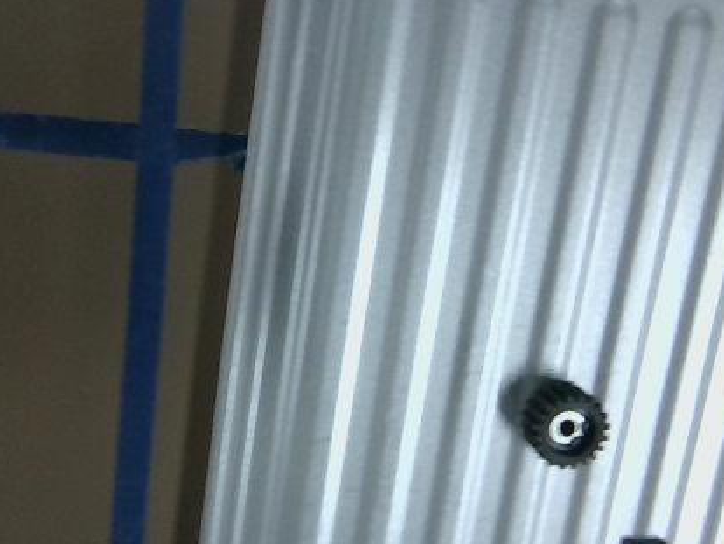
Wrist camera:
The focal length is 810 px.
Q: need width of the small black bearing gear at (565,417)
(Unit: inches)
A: 0.9 in
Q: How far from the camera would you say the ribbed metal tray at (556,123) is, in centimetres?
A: 21.7 cm
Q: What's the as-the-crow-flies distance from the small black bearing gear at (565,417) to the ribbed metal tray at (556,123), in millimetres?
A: 79 mm
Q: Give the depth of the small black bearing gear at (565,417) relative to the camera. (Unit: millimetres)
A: 220 mm
